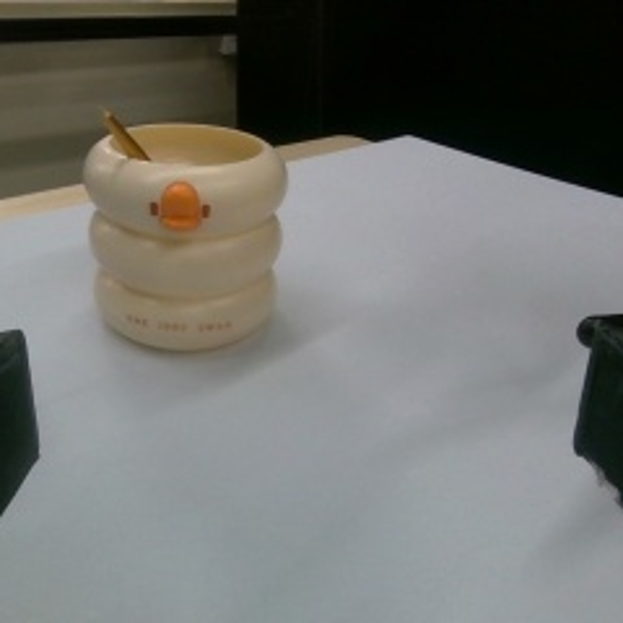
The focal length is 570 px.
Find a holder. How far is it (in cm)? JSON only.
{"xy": [183, 237], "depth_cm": 25.8}
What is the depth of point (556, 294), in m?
0.38
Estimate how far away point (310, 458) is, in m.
0.24
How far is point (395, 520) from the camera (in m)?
0.21
